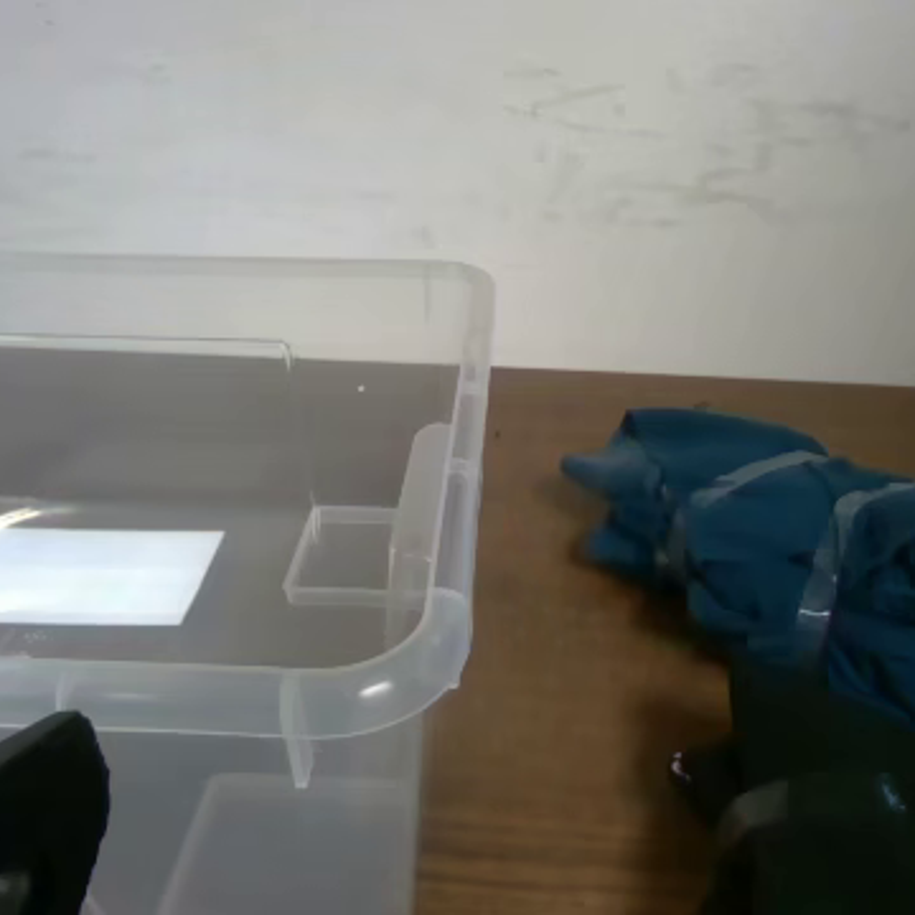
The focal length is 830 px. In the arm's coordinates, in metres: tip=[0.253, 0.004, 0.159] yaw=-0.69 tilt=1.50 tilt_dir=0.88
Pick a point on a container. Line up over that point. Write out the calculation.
Container: pixel (87, 479)
Spot straight below the gripper: below the picture
Error right in the picture ≈ -0.216 m
Error up in the picture ≈ 0.308 m
Picture right, in the arm's axes = (cos(yaw), sin(yaw)) = (cos(-0.69), sin(-0.69)) = (0.771, -0.637)
Picture up, in the arm's axes = (-sin(yaw), cos(yaw)) = (0.637, 0.771)
Move = error right × picture right + error up × picture up = -0.216 × (0.771, -0.637) + 0.308 × (0.637, 0.771) = (0.030, 0.375) m
New position = tip + move = (0.253, 0.004) + (0.030, 0.375) = (0.283, 0.379) m
Distance to move = √(0.030² + 0.375²) = 0.376 m
Lined up before moving (within 0.02 m)? 0.376 ≥ 0.02, so no
